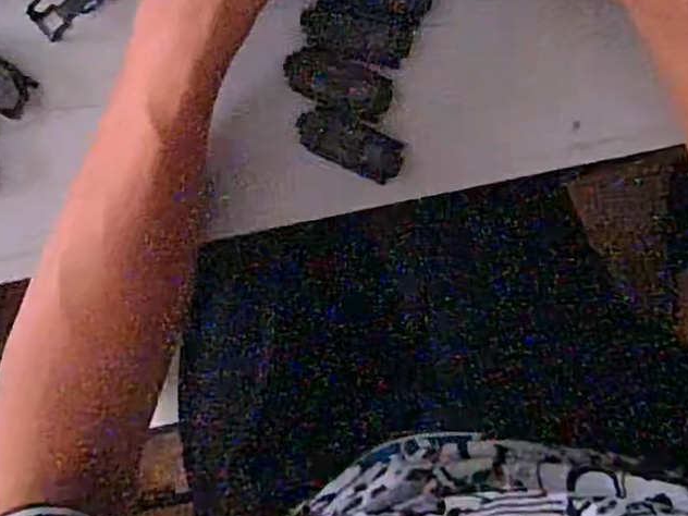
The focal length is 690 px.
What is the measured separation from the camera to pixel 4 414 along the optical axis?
0.280m

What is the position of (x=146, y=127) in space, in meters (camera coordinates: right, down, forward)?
(-0.077, -0.052, 0.257)

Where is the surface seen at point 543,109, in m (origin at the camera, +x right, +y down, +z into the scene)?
(0.094, -0.074, 0.324)

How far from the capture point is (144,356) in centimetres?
28.5

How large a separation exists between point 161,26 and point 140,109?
33 millimetres

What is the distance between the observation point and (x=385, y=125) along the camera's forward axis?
31.7 centimetres

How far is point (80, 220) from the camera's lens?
10.53 inches

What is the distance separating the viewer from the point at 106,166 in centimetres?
26.3

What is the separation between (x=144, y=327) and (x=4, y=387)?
0.195 ft

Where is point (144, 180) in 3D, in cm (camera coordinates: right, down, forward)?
(-7.9, -3.2, 26.3)

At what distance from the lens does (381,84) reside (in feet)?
1.022

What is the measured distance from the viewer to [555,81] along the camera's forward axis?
0.318 metres

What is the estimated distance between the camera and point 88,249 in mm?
265

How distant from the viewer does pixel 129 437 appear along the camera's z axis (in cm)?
28.2
